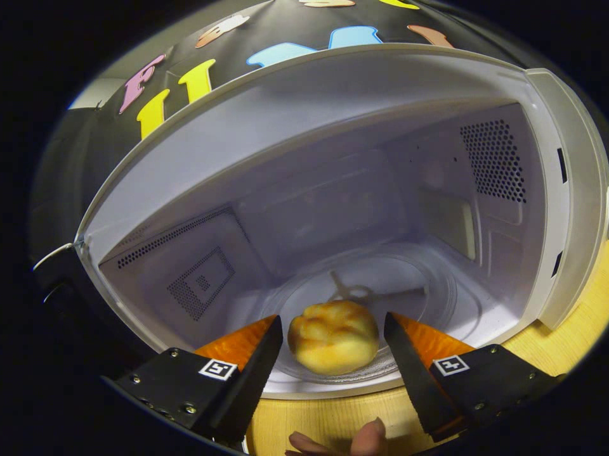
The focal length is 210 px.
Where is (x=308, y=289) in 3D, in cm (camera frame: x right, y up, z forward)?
(0.4, -9.1, 25.9)

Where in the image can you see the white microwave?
[581,190]

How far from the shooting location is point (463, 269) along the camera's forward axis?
0.533 ft

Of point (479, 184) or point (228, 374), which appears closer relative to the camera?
point (228, 374)

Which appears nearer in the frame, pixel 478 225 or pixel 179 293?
pixel 478 225

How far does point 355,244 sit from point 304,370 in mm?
219

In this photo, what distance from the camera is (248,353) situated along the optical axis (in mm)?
90

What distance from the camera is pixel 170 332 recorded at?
0.111 m

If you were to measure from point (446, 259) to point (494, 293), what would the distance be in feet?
0.267

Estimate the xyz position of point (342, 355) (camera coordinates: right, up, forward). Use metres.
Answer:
(0.019, -0.085, 0.097)

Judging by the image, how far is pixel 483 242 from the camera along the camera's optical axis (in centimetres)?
12.9

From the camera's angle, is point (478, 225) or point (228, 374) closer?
point (228, 374)

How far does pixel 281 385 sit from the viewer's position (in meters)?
0.125

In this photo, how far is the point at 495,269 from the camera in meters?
0.115

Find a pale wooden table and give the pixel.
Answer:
[563, 346]

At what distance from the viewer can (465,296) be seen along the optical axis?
0.438 feet

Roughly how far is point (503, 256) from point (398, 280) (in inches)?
4.72

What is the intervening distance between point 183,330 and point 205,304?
51mm

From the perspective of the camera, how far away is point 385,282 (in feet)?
0.687
